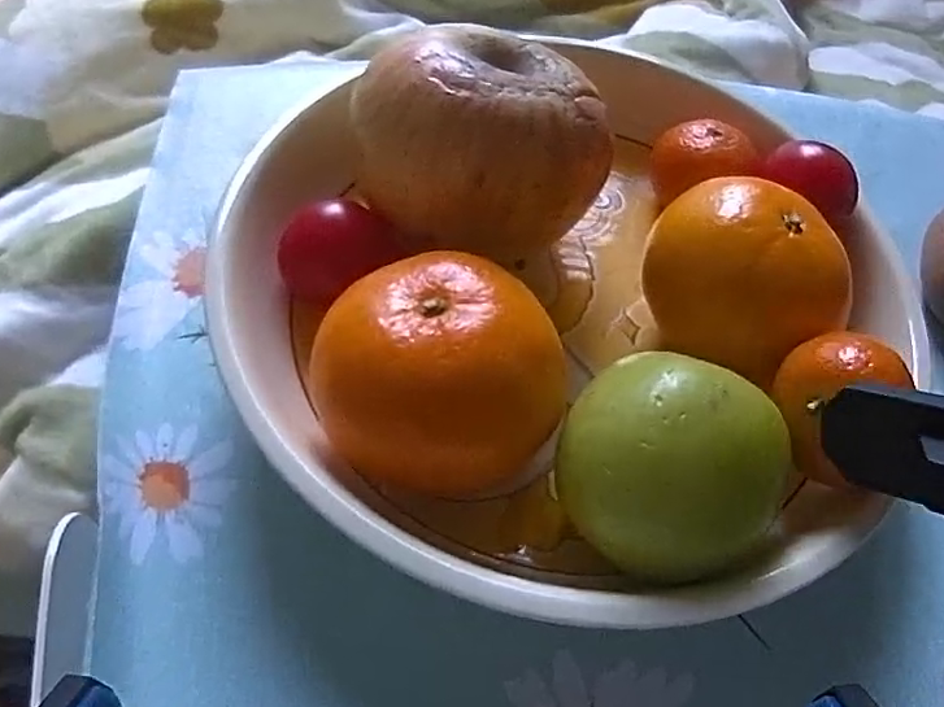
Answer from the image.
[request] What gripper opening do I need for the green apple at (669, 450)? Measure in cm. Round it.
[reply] 5 centimetres.
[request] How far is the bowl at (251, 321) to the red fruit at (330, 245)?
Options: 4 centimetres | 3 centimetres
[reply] 3 centimetres
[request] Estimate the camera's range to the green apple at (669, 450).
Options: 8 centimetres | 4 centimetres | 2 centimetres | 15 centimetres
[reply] 15 centimetres
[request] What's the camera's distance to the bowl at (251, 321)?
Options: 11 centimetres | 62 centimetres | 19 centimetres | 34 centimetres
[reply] 19 centimetres
